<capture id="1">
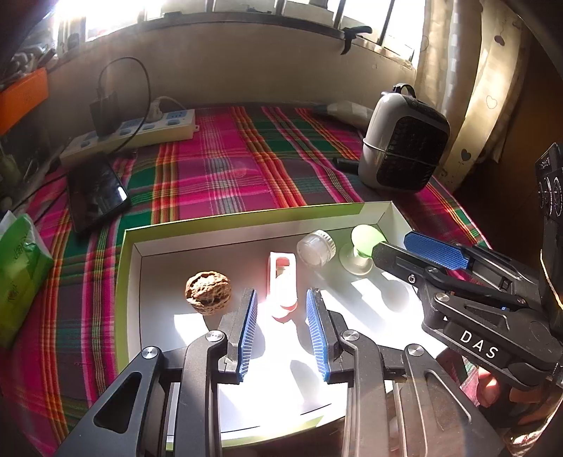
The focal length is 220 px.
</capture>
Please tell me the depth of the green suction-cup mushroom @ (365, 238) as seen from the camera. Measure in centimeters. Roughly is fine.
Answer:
17 cm
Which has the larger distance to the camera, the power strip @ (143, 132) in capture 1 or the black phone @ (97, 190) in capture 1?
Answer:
the power strip
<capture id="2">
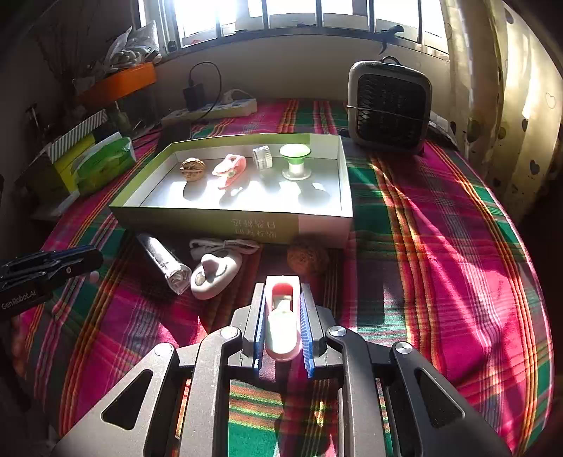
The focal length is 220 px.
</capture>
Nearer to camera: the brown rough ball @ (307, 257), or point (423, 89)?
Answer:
the brown rough ball @ (307, 257)
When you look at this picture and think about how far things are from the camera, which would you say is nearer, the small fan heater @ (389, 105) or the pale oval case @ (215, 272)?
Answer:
the pale oval case
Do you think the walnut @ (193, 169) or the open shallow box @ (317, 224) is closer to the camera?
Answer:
the open shallow box
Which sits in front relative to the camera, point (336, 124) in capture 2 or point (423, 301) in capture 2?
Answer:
point (423, 301) in capture 2
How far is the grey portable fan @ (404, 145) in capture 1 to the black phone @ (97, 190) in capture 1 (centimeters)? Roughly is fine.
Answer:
37 cm
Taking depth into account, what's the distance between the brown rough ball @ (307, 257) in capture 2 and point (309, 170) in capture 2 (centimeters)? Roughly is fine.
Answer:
14 cm
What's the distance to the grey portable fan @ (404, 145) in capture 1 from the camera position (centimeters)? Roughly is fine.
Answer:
21 cm
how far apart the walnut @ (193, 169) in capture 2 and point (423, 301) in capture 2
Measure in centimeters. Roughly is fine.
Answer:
27 cm
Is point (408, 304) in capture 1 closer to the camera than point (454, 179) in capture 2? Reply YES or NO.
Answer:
YES
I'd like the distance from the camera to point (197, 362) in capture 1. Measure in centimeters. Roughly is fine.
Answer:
6 cm
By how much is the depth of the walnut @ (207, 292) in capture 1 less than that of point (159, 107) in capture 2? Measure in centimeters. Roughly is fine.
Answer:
42 cm
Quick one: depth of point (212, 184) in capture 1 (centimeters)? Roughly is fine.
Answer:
22 cm
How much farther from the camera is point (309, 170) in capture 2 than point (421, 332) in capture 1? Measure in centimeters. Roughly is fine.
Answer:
9 cm
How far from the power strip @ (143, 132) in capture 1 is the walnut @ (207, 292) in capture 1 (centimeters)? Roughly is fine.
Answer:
28 cm
